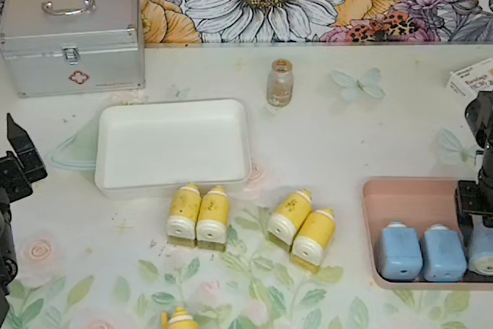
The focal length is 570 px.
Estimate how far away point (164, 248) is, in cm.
94.4
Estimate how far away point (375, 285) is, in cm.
90.6
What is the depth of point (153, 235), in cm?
96.4
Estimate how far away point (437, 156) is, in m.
1.07
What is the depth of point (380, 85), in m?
1.18
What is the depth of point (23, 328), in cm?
86.2
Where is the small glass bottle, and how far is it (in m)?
(280, 82), 1.111 m
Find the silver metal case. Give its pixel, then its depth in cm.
(54, 38), 105.8 cm
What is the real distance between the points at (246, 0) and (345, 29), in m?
0.23
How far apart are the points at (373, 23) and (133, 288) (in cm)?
73.8
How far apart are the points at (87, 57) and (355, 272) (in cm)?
61.2
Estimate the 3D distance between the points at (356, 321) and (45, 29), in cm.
73.4
